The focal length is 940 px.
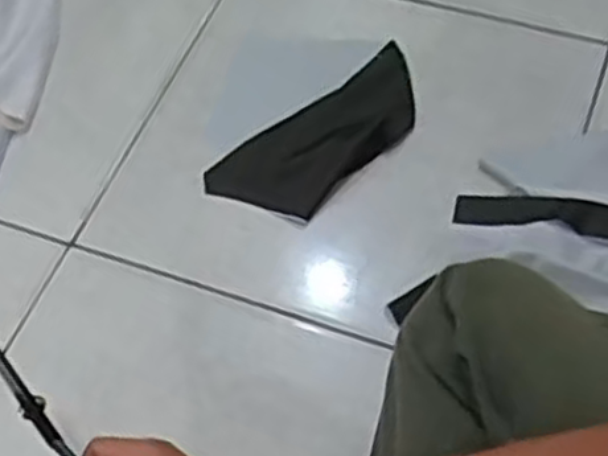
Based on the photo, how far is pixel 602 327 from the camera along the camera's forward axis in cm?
62.5

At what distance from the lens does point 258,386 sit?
2.423ft

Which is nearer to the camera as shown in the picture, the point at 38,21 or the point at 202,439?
the point at 202,439

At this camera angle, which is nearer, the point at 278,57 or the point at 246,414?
the point at 246,414

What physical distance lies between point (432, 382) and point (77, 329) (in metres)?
0.316

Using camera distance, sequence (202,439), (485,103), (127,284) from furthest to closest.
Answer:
(485,103) → (127,284) → (202,439)

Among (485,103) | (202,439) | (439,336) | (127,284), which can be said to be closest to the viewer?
(439,336)

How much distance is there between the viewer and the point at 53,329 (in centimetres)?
75.6

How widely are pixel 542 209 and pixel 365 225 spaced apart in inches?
5.94

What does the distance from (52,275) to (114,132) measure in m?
0.189

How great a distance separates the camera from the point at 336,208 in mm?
848

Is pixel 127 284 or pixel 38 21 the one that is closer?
pixel 127 284

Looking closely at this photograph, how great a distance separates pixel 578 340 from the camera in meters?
0.609

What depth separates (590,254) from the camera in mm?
784

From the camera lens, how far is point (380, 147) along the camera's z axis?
0.888 metres

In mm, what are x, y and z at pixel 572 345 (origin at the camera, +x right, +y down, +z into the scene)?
(171, 75, 604)

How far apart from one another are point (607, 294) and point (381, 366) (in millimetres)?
186

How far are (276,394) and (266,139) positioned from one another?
0.268 meters

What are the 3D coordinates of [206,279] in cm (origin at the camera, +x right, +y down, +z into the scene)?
(-8.4, 4.5, 81.1)

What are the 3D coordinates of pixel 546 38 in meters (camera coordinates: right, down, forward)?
(0.242, -0.188, 0.970)

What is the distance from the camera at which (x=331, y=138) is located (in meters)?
0.885

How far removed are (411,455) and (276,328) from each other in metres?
0.212

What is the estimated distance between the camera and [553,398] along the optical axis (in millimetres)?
577
